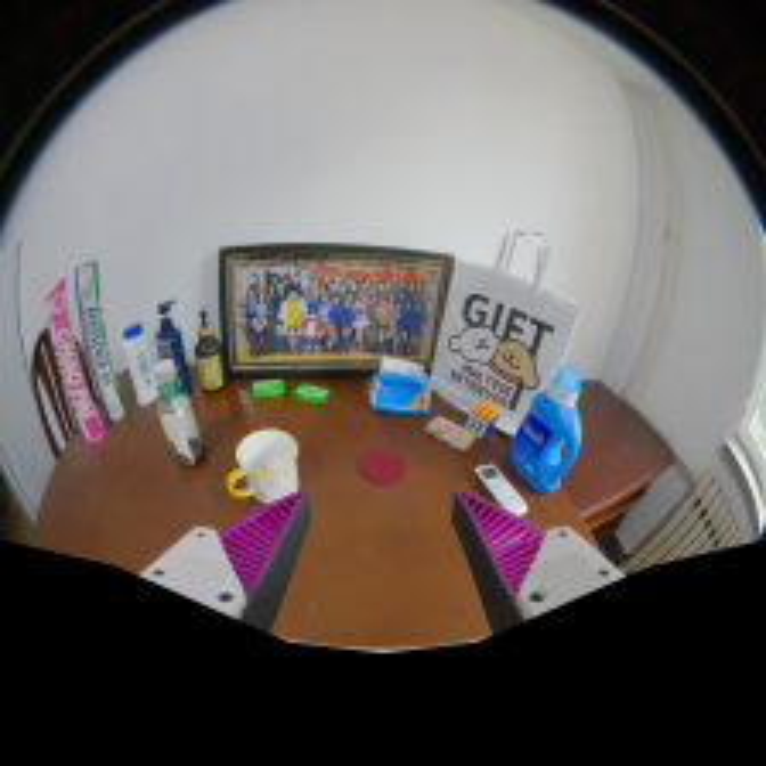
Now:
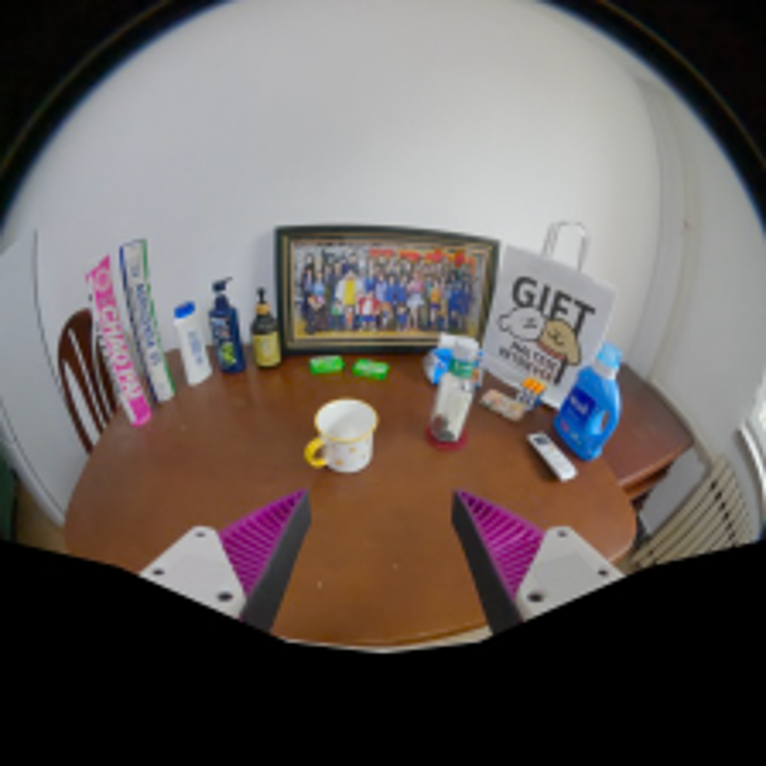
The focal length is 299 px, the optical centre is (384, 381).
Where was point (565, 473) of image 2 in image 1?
[516, 509]
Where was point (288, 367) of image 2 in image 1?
[231, 391]
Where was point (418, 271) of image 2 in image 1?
[364, 291]
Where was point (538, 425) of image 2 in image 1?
[489, 455]
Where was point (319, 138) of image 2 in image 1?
[268, 153]
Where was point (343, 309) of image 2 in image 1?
[286, 331]
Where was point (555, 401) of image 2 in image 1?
[510, 428]
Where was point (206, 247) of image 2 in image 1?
[159, 267]
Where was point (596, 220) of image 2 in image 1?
[566, 231]
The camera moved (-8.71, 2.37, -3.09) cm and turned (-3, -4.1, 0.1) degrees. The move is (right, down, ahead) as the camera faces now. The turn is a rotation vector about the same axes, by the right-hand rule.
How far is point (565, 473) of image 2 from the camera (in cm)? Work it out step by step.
Same point in image 1: (516, 509)
Lens distortion: too large to triangulate
Depth by eye ~ 47.4 cm
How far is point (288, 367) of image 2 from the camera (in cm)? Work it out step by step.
Same point in image 1: (231, 391)
Lens distortion: too large to triangulate
Depth by eye ~ 73.5 cm
